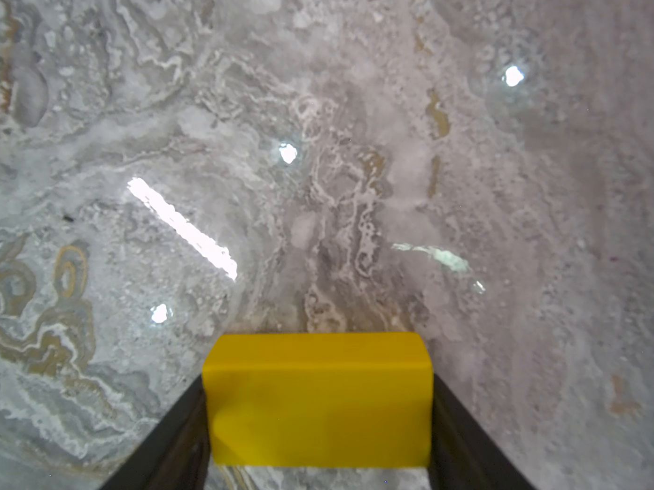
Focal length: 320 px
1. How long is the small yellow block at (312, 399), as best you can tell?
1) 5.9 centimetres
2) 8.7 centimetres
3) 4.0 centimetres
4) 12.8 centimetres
1
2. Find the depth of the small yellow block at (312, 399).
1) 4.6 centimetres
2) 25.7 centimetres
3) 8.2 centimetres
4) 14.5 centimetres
3
